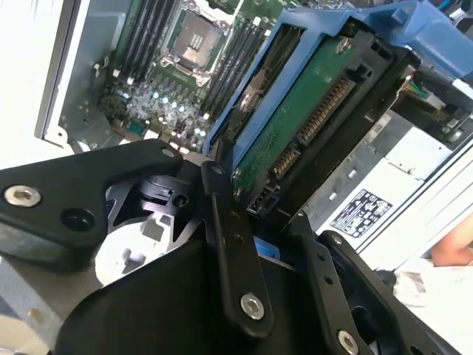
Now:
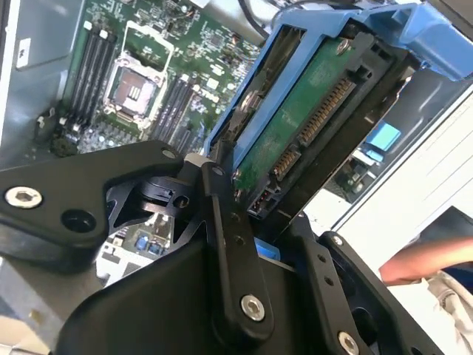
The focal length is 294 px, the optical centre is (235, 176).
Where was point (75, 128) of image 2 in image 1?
[129, 82]
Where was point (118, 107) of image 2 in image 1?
[177, 59]
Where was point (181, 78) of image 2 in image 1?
[249, 24]
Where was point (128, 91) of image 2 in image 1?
[189, 39]
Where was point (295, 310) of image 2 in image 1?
on the gripper
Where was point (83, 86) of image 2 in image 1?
[141, 33]
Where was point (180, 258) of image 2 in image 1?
on the gripper
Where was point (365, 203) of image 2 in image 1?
[468, 150]
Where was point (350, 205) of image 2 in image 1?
[451, 152]
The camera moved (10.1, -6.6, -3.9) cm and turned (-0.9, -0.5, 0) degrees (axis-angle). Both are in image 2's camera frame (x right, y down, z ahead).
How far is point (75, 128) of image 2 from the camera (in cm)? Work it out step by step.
Same point in image 1: (129, 82)
Lens distortion: small
Corrected for the turn = (129, 82) rotated by (0.9, 0.5, 0) degrees = (131, 77)
Parallax in x = 131 − 75 = 56 px
Pixels from centre = 131 − 235 = -104 px
Depth = (focal length × move right − pixels from centre × move ahead) ÷ parallax = (294 × 10.1 − (-104) × (-3.9)) ÷ 56 = (2969.4 − 405.6) ÷ 56 = 2563.8 ÷ 56 = 45.8 cm
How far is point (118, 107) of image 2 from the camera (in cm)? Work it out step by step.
Same point in image 1: (177, 59)
Lens distortion: small
Corrected for the turn = (177, 59) rotated by (0.9, 0.5, 0) degrees = (179, 54)
Parallax in x = 179 − 118 = 61 px
Pixels from centre = 179 − 235 = -56 px
Depth = (focal length × move right − pixels from centre × move ahead) ÷ parallax = (294 × 10.1 − (-56) × (-3.9)) ÷ 61 = (2969.4 − 218.4) ÷ 61 = 2751 ÷ 61 = 45.1 cm
